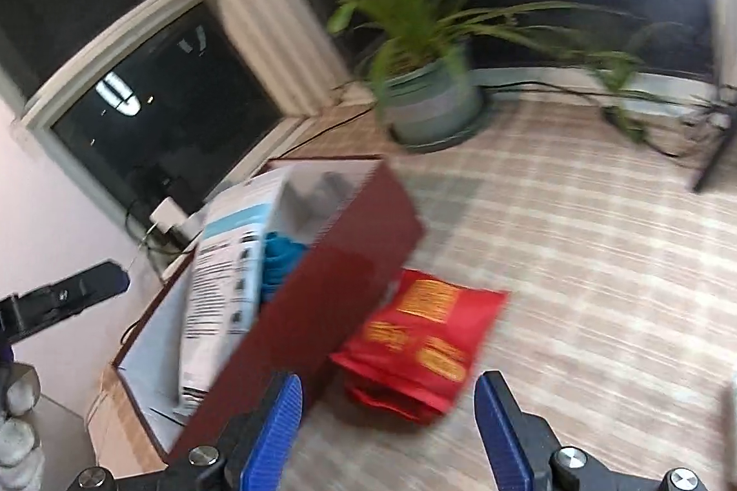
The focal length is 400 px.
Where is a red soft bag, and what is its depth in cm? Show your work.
Position in the image: (408, 362)
Endpoints: (380, 407), (441, 280)
Apparent size = sqrt((441 - 380)**2 + (407 - 280)**2) = 141 px
Real size ~ 10.6 cm
Depth = focal length * real size / apparent size = 400 * 10.6 / 141 = 30.1 cm
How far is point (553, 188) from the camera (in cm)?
36.4
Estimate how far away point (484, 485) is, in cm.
23.4
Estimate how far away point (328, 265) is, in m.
0.314
